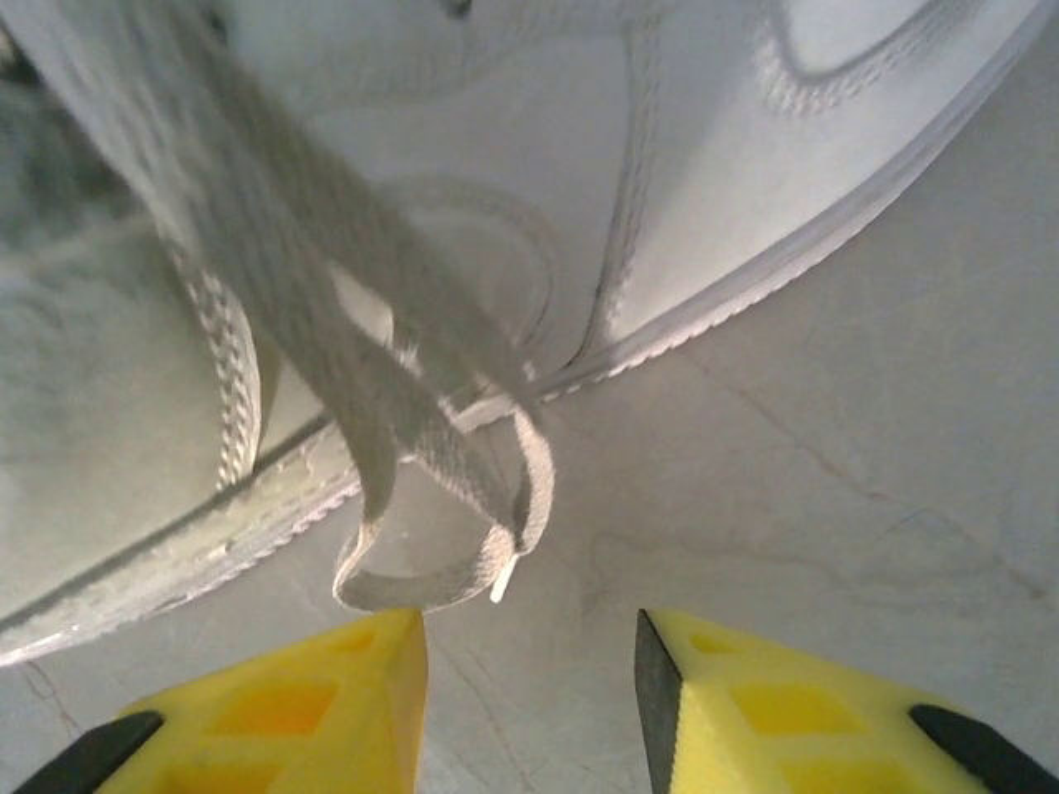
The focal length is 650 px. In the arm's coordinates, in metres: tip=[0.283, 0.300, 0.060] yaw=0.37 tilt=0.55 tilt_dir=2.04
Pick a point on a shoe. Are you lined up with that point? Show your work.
Shoe: pixel (613, 172)
Where the gripper would land: (545, 582)
Offset right in the image ≈ 0.012 m
Offset up in the image ≈ 0.063 m
Image right, in the arm's axes = (cos(yaw), sin(yaw)) = (cos(0.37), sin(0.37)) = (0.932, 0.362)
Image up, in the arm's axes = (-sin(yaw), cos(yaw)) = (-0.362, 0.932)
Move = offset right * image right + offset up * image up = 0.012 * (0.932, 0.362) + 0.063 * (-0.362, 0.932) = (-0.012, 0.063) m
New position = tip + move = (0.283, 0.300) + (-0.012, 0.063) = (0.271, 0.363) m
Distance to move = sqrt((-0.012)^2 + 0.063^2) = 0.064 m
Lined up (within 0.02 m)? 0.064 >= 0.02, so no
